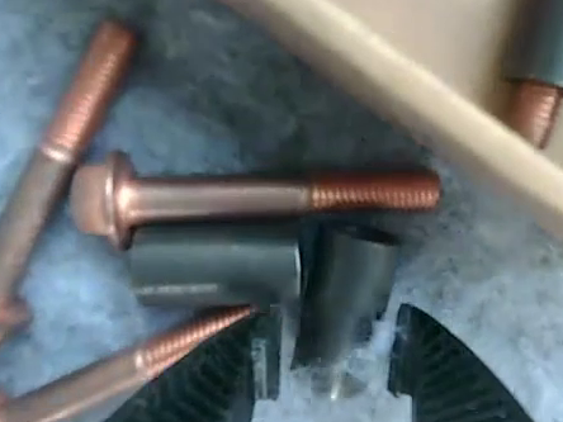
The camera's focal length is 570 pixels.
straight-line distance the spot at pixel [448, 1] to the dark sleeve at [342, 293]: 6 centimetres
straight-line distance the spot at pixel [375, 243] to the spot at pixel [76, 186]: 6 centimetres
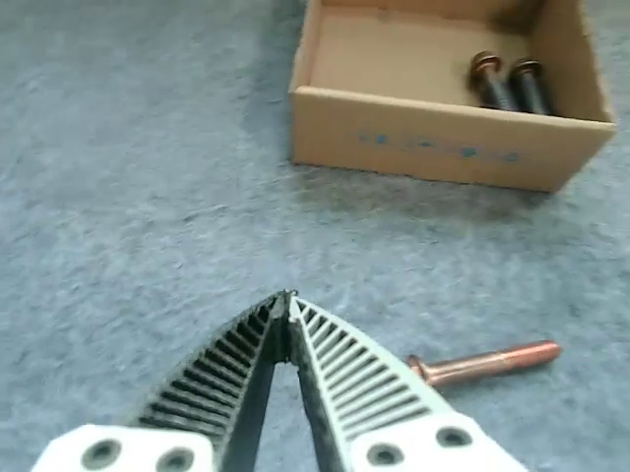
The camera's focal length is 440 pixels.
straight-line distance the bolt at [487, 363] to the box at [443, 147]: 10 centimetres
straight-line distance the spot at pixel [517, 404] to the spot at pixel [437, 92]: 18 centimetres
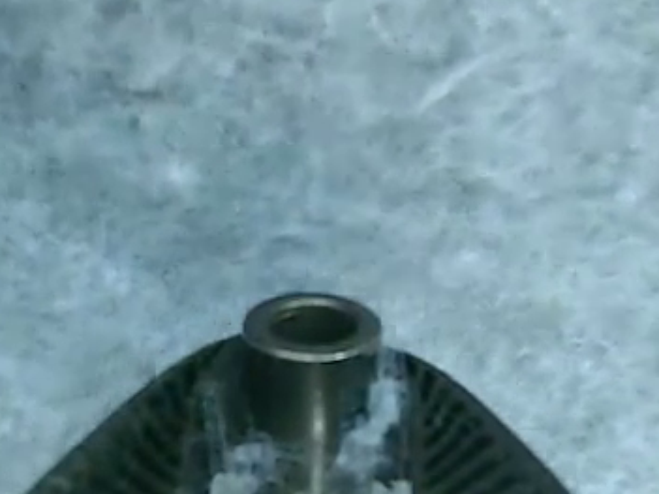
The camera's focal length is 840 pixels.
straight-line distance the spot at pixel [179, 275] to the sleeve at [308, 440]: 4 centimetres
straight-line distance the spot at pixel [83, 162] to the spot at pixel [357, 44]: 5 centimetres
